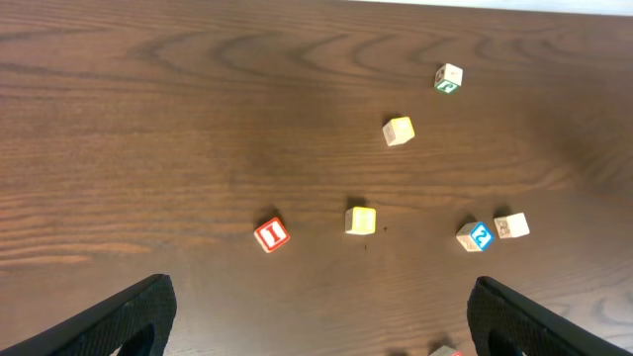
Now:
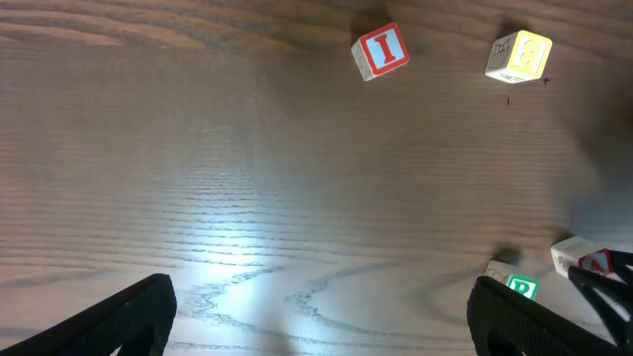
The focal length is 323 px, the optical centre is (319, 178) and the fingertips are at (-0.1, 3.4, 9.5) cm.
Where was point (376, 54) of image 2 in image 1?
[267, 238]
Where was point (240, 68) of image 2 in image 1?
[178, 259]
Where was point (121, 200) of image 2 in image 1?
out of view
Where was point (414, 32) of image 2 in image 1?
[294, 215]
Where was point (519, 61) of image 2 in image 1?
[359, 225]
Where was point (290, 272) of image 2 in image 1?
out of view
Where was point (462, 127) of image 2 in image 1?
[339, 269]
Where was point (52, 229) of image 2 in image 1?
out of view
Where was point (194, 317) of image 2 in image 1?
out of view
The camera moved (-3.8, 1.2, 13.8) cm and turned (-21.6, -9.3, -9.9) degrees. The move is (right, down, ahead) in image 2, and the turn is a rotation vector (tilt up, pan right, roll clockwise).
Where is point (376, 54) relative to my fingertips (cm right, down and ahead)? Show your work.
Same point in image 1: (267, 238)
Lens distortion: small
Without the rotation = (267, 238) rotated by (21.6, 9.3, 9.9) degrees = (321, 110)
Shift in y = 110 - 54 = 56 px
Pixels from centre = 110 - 178 = -68 px
Depth = (focal length × move down - pixels from centre × move ahead) / shift = (323 × 1.2 - (-68) × 13.8) / 56 = (387.6 - (-938.4)) / 56 = 1326 / 56 = 23.7 cm
Right of the camera = (x - centre x) × depth / focal length = (376 - 319) × 23.7 / 323 = 4.2 cm
Down from the camera = (y - centre y) × depth / focal length = (54 - 178) × 23.7 / 323 = -9.1 cm
From the fingertips = (right, down, depth) - fingertips = (4.2, -9.1, 23.7) - (-0.1, 3.4, 9.5) = (4.3, -12.5, 14.2) cm
Between the fingers? no
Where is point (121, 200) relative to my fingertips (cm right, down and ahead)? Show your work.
Same point in image 1: out of view, so can't triangulate
Depth by eye ≈ 25.9 cm
Right of the camera ≈ -16.1 cm
Down from the camera ≈ 1.8 cm
From the fingertips = (right, down, depth) - fingertips = (-16.1, 1.8, 25.9) - (-0.1, 3.4, 9.5) = (-16.0, -1.6, 16.4) cm
Between the fingers? no
